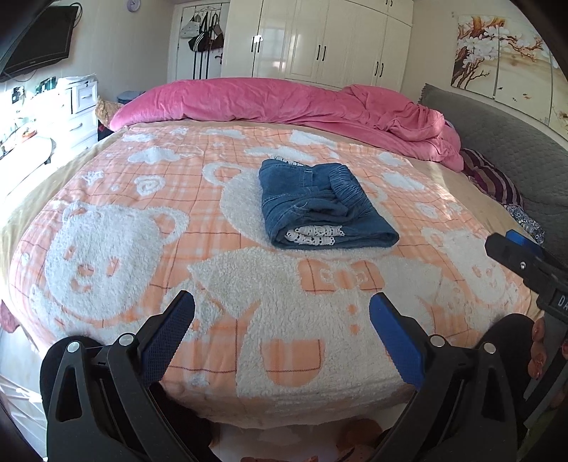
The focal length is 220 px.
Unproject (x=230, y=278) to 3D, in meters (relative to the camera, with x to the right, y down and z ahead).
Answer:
(-0.053, 0.046, 0.218)

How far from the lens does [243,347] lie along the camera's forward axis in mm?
174

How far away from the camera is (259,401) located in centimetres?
15.6

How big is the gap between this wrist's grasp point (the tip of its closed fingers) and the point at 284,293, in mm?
87

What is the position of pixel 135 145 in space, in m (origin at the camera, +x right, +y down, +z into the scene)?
(-0.416, -0.252, 0.478)

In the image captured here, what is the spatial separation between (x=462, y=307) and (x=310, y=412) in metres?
0.242

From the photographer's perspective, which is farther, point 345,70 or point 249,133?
point 345,70

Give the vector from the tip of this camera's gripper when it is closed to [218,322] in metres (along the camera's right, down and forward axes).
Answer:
(-0.058, 0.047, 0.053)

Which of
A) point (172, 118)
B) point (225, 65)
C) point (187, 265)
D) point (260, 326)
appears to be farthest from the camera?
point (225, 65)

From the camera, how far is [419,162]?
78.4 cm

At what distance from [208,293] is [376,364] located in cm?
18.3

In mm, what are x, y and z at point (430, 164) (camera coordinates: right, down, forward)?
(702, -328, 820)

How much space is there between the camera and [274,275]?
9.06 inches

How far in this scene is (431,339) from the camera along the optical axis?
6.1cm

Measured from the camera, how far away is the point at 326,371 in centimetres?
16.9

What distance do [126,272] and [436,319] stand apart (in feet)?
1.207

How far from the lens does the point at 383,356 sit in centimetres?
17.7

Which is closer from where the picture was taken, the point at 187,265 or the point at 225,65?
the point at 187,265

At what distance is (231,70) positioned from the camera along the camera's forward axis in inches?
81.87

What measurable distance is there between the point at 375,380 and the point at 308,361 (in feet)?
0.255

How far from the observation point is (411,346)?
0.205 ft

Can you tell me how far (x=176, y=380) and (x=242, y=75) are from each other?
2923mm

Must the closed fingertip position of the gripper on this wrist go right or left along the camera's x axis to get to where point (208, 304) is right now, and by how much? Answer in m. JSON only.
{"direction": "left", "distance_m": 0.070}

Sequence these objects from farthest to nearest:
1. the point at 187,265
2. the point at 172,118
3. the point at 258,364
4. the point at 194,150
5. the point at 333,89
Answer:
the point at 333,89 → the point at 172,118 → the point at 194,150 → the point at 187,265 → the point at 258,364

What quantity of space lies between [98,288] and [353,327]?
277 mm

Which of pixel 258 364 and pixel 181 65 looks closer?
pixel 258 364

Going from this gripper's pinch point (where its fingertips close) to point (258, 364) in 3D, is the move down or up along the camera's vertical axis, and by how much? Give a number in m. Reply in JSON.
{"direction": "down", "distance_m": 0.081}
